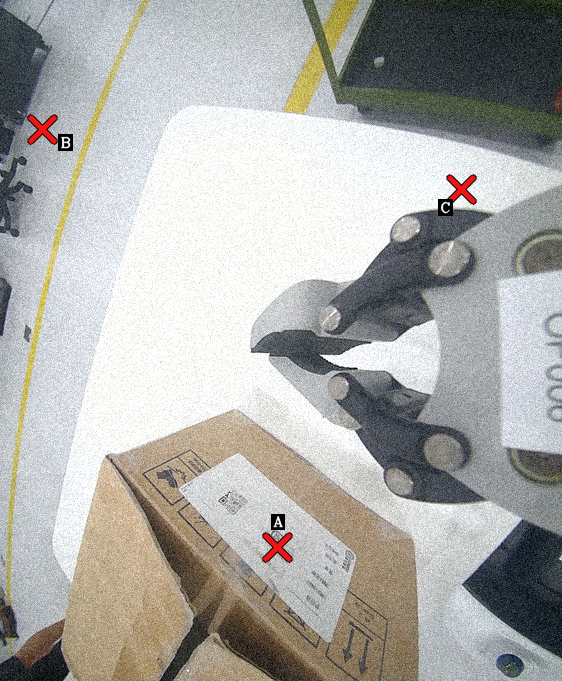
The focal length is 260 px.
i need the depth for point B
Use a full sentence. From the lens, point B is about 1796 mm away.
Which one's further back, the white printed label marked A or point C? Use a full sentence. When the white printed label marked A and point C are compared by camera distance, the farther is point C.
